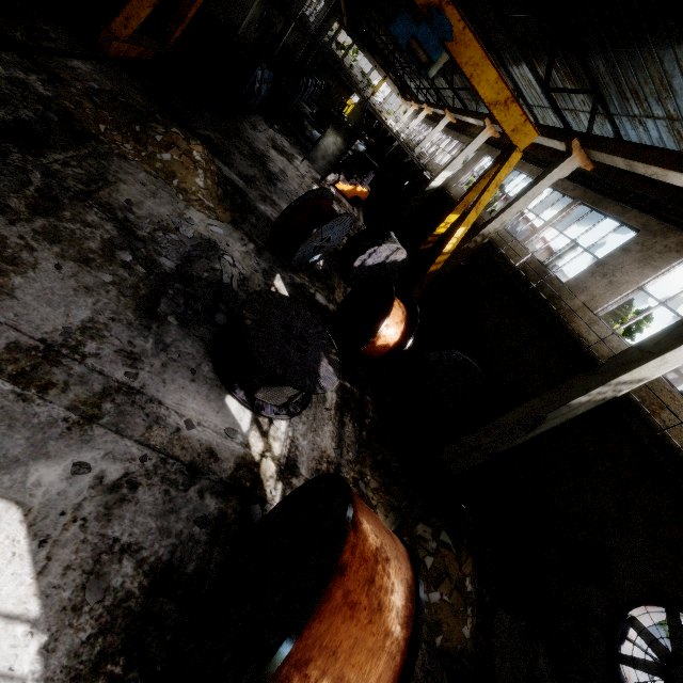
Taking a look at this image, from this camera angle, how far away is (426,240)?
540 inches

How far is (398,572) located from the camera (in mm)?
2648

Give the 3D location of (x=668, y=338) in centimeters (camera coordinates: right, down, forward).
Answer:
(564, -5, 589)

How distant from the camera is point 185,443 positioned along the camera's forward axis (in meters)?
4.25

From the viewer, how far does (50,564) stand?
9.29ft

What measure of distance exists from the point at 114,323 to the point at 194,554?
9.97ft

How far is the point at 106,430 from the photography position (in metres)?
3.72

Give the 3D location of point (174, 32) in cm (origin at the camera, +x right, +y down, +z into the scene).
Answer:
(-507, -937, 1036)

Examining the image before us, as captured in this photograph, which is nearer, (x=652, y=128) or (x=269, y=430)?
(x=269, y=430)

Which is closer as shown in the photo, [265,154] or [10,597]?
[10,597]

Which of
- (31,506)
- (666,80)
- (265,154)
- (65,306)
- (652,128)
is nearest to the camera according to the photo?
(31,506)

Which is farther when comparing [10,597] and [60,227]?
[60,227]

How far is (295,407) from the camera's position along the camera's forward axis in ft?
19.6

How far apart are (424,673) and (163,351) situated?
18.8ft

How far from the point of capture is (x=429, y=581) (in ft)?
17.4

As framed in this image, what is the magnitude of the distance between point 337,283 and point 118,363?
24.6ft

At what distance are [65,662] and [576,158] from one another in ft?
50.6

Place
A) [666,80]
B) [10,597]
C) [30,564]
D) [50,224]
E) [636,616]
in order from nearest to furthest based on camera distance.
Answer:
[10,597], [30,564], [50,224], [636,616], [666,80]

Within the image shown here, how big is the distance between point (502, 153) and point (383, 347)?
866 cm

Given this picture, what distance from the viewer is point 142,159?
7324 millimetres

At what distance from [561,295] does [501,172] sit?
4.76 meters

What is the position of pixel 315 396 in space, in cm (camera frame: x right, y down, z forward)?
(-51, 107, 664)

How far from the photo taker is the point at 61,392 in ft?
11.9
